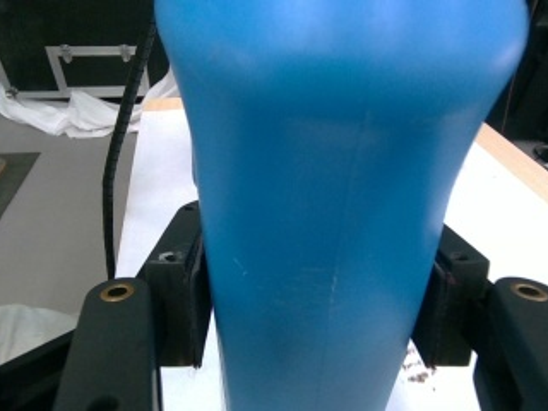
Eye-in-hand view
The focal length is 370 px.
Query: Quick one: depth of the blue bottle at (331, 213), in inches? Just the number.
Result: 2.2
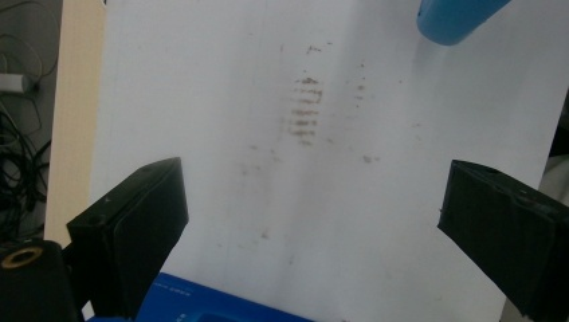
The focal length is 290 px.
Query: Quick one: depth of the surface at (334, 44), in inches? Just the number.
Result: 12.1
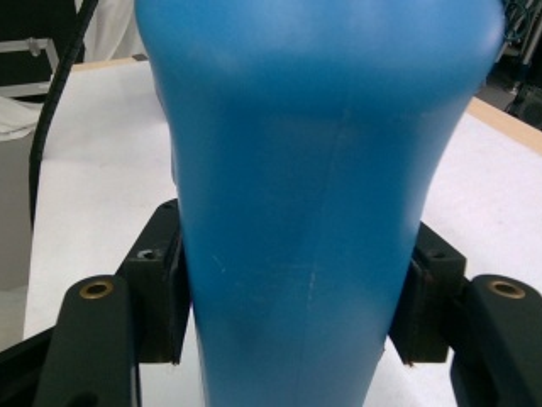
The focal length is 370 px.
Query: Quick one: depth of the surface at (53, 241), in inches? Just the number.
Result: 11.1
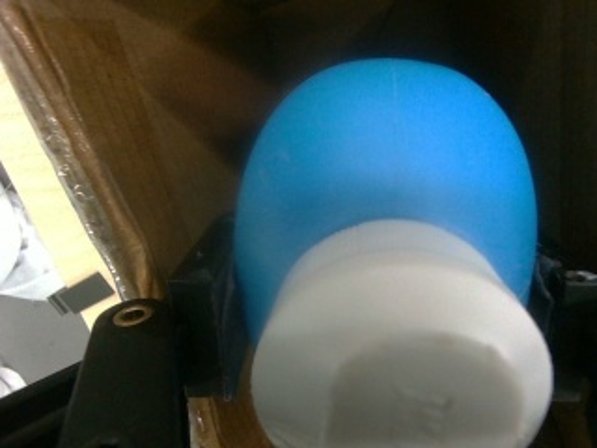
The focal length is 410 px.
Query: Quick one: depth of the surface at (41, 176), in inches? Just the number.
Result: 11.3
